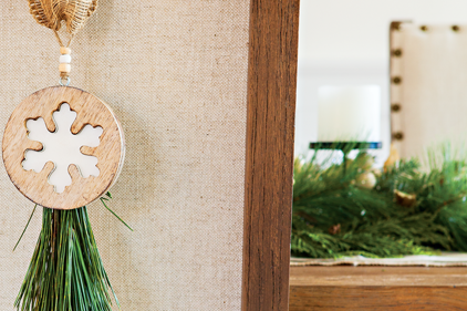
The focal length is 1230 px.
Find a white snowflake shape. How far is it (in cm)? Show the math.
Position in the image: (62, 147)
Endpoints: (42, 117), (71, 183)
Span in pixels = sqrt((71 - 42)^2 + (183 - 117)^2) = 72 px
Real span: about 6.8 cm
Distance = focal length * real span / span in pixels = 1230 * 6.8 / 72 = 116.2 cm
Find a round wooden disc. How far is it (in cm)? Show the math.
Position in the image: (76, 152)
Endpoints: (34, 92), (91, 201)
Span in pixels = sqrt((91 - 34)^2 + (201 - 92)^2) = 123 px
Real span: about 11.7 cm
Distance = focal length * real span / span in pixels = 1230 * 11.7 / 123 = 117.0 cm
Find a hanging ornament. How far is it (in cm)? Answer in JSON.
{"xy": [68, 252], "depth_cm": 119.7}
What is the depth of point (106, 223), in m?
1.253
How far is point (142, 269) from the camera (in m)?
1.260
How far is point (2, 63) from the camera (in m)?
1.206
